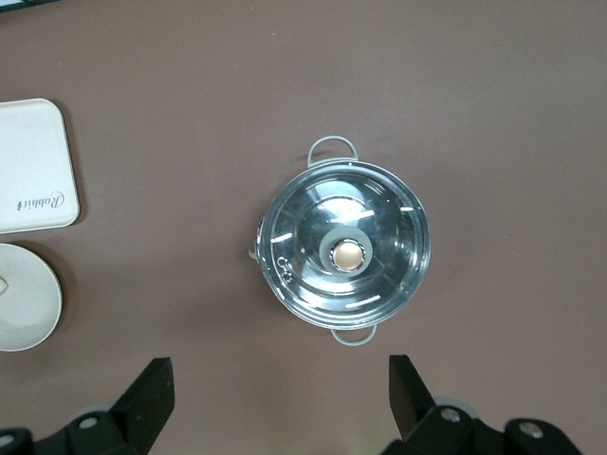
<question>What is the distance between the camera and point (333, 216) in mm?</question>
<answer>about 614 mm</answer>
<question>How far is point (483, 81) from where the picture was taken in mm?</question>
<answer>about 605 mm</answer>
<question>Point (62, 115) to point (333, 216), how far in mm?</question>
<answer>about 497 mm</answer>
